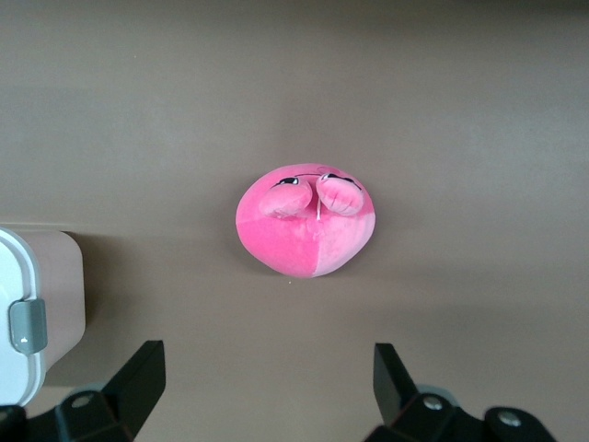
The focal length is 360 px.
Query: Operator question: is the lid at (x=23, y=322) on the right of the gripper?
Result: no
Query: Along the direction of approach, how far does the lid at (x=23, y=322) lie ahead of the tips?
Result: Around 24.7 centimeters to go.
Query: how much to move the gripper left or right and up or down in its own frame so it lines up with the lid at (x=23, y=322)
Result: The gripper should go 31.0 centimeters left and 8.7 centimeters down.
